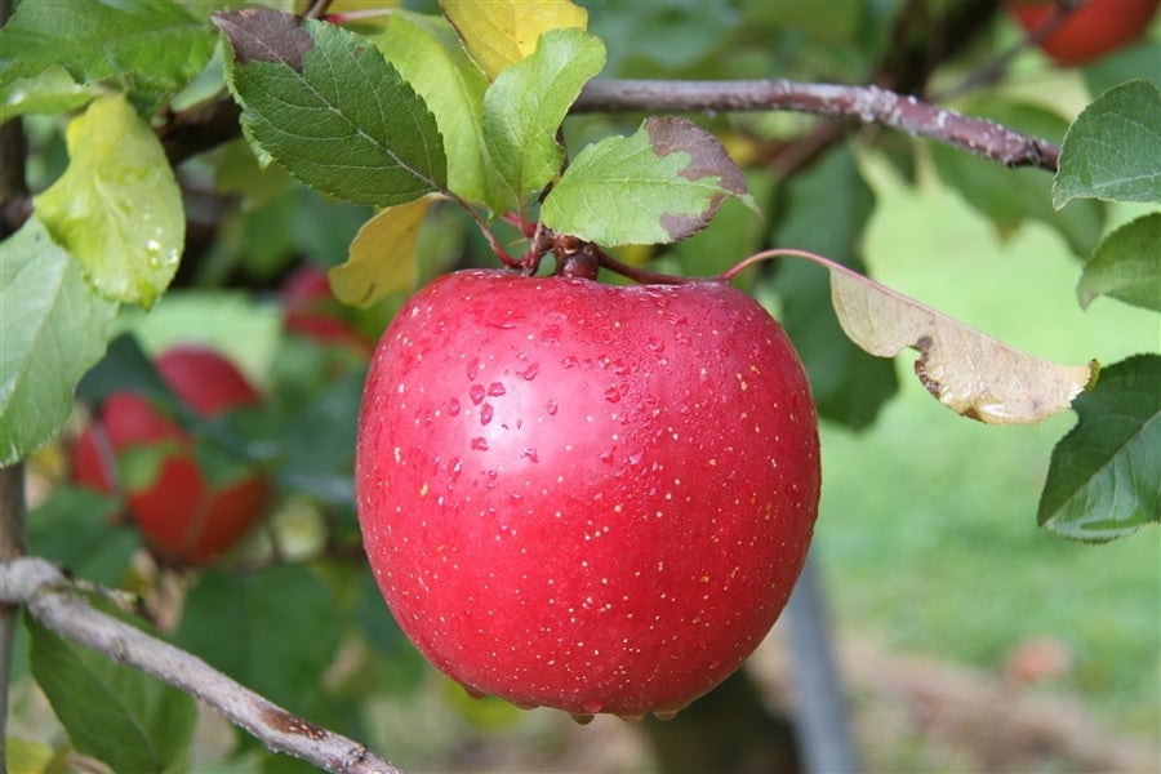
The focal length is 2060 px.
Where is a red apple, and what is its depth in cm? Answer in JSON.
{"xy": [585, 484], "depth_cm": 32.8}
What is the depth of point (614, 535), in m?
0.330
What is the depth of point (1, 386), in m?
0.375
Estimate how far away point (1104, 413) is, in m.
0.372
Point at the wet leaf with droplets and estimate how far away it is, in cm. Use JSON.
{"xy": [953, 356], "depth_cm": 34.0}
